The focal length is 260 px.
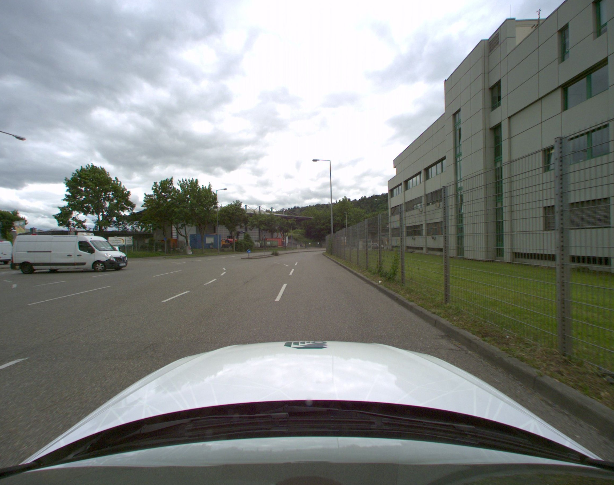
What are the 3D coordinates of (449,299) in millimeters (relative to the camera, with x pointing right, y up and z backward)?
(3377, -1332, -6174)

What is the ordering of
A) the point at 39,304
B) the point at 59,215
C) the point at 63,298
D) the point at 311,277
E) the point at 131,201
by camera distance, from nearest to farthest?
the point at 39,304
the point at 63,298
the point at 311,277
the point at 59,215
the point at 131,201

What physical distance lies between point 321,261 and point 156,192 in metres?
32.4

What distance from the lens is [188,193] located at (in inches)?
1536

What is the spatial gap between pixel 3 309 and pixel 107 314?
10.6ft

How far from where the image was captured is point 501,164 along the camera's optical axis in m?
3.85

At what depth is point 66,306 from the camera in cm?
655

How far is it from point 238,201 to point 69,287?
137 feet

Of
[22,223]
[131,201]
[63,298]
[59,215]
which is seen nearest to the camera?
[63,298]

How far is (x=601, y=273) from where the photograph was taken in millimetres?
15019

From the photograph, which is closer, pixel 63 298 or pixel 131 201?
pixel 63 298

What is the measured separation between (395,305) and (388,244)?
11.0ft

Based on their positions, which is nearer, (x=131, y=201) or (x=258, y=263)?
(x=258, y=263)

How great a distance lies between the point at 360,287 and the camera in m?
8.69

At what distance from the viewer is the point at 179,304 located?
648 cm

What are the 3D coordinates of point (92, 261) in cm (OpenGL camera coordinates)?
(-1359, -118, -1615)

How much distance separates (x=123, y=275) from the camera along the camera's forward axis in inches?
532

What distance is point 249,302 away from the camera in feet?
22.0

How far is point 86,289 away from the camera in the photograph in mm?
9111

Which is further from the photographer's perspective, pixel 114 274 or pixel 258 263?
pixel 258 263

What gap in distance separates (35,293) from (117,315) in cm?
581

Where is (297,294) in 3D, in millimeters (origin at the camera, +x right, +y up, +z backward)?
(-297, -1550, -7834)

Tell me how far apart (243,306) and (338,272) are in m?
7.81
